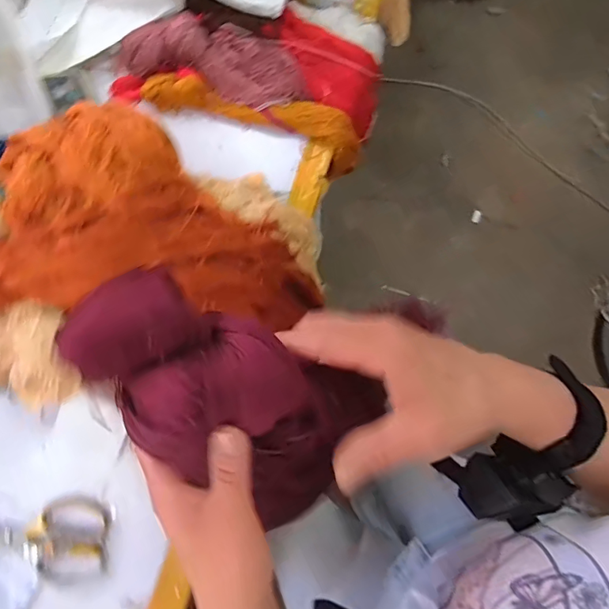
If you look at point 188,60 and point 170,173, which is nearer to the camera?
point 170,173

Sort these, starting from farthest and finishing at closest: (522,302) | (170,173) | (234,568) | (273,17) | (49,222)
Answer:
1. (522,302)
2. (273,17)
3. (170,173)
4. (49,222)
5. (234,568)

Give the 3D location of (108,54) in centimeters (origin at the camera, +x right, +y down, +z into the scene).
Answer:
(-36.9, -47.1, 74.7)

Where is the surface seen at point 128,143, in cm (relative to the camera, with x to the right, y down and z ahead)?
(-19.0, -17.4, 44.4)

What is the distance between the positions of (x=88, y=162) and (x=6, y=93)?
39.0 centimetres

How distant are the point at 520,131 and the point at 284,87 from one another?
3.753 ft

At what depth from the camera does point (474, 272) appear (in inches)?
57.15

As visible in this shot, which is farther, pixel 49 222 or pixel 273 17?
pixel 273 17

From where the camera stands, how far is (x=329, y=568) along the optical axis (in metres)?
0.597

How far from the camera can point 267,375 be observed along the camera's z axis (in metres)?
0.238

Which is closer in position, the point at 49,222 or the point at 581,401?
the point at 581,401

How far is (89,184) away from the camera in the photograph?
425 millimetres

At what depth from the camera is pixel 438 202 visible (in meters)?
1.436

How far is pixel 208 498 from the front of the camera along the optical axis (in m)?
0.244

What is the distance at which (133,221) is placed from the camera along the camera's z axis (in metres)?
0.413

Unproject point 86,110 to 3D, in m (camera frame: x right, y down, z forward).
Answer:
(-0.245, -0.218, 0.452)

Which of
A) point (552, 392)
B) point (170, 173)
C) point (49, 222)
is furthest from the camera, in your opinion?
point (170, 173)

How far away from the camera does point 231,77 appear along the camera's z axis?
27.16 inches

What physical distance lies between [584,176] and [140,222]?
62.89 inches

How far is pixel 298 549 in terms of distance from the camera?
0.717m

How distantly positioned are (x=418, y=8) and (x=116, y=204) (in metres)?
1.924

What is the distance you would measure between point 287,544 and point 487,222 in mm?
1124

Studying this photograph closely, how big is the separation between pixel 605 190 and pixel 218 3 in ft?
4.632
